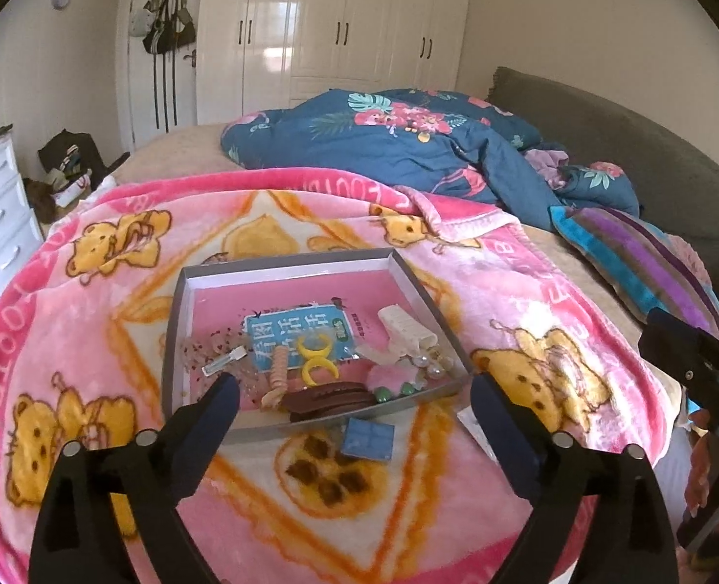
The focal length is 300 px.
Roughly how far is point (356,408) from point (368,69) in the actual scene? In millimeters, please. Roughly is fine.
About 2791mm.
Could you estimate how far point (356,408) is from the camera? In millimeters, please. Roughly is fine.
About 254mm.
How much distance separates the camera from point (325,98)? In millimeters, please. Roughly is fine.
About 663mm.
how far is point (564,162) from point (497,56) in real life
In millimeters, please. Roughly is fine.
About 1742mm.
